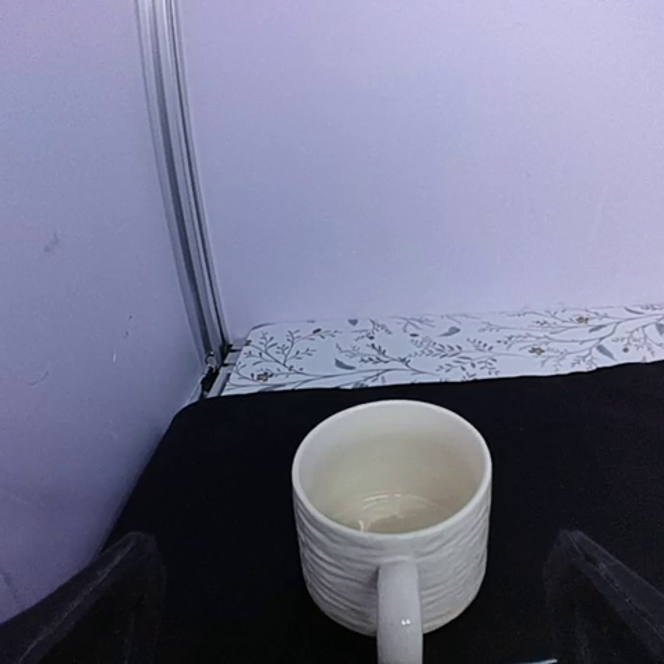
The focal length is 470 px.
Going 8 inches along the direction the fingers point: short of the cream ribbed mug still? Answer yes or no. no
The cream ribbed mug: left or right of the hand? I'd say right.
